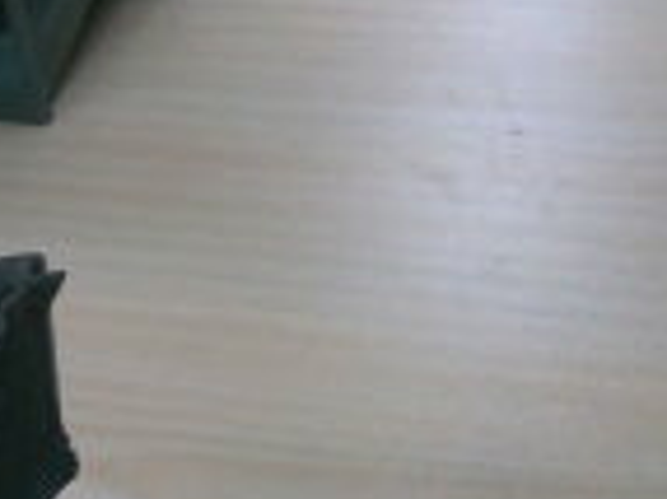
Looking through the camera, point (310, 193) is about 24.2 centimetres away.
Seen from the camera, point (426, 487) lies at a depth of 17.3 centimetres.
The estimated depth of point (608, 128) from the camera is 25.4 centimetres.
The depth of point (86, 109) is 27.9 centimetres.
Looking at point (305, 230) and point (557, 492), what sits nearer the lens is point (557, 492).
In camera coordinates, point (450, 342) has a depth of 20.0 centimetres.
